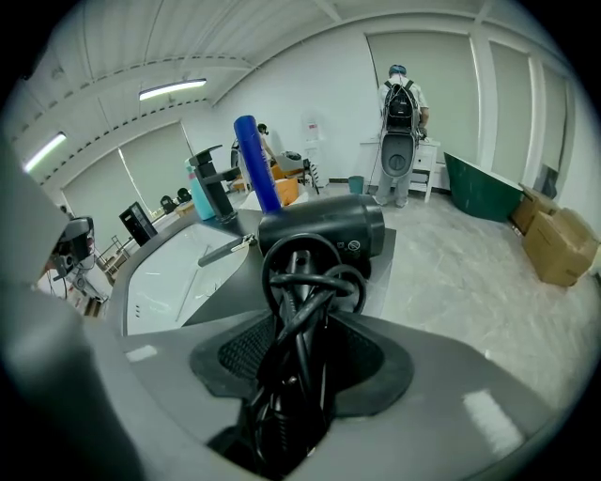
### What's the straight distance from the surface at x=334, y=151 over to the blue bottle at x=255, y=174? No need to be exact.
2.8 meters

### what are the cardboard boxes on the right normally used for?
storing or shipping things

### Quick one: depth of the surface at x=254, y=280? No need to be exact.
0.2 meters

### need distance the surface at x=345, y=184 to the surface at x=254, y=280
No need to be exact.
2.8 meters

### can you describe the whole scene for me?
a wide fisheye camera looks over a dark gripper toward a black cylinder, a coiled black cord and a tall blue cylindrical item. behind them is a white-walled room with ceiling lights, covered windows and a shiny grey floor. a person wearing a backpack stands near a white table, with a green tub and cardboard boxes off to the right.

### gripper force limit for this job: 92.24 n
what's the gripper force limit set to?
the gripper force limit is 92.24 n.

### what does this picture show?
it's a fisheye view of a gripper close to a black cylindrical object with a bundled cord, in a bright room with a person standing in the background.

